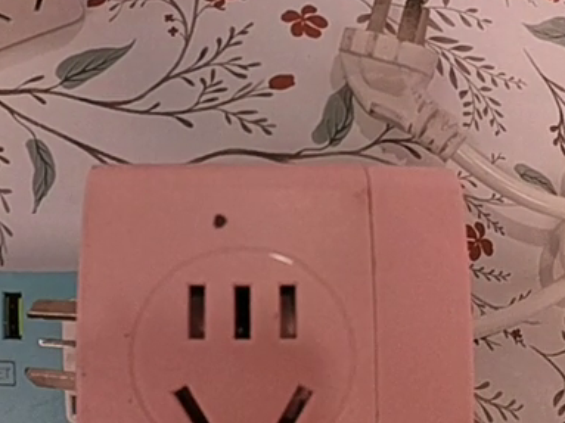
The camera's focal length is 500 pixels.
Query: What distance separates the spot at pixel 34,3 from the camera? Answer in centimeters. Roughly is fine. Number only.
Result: 15
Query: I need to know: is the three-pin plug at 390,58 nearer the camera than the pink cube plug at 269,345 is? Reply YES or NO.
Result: NO
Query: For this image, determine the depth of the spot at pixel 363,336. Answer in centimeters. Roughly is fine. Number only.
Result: 7
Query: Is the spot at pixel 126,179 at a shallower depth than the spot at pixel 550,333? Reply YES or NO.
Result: YES
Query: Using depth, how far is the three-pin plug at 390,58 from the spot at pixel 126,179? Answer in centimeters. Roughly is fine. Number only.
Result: 11
